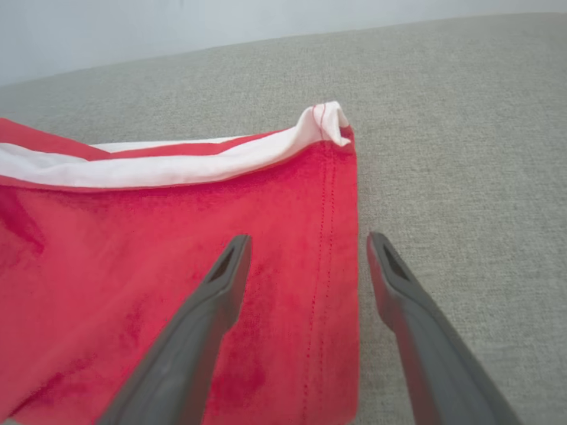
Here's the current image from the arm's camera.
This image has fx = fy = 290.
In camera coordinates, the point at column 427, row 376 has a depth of 5.6 cm.
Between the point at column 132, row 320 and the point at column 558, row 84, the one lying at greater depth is the point at column 558, row 84.
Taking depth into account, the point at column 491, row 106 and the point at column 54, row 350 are 28.2 cm apart.
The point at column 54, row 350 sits 13.9 cm from the camera.
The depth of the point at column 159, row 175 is 18.0 cm.
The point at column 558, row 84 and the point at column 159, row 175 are 27.3 cm apart.
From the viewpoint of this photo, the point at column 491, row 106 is 17.8 cm away.
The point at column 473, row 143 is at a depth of 16.2 cm.
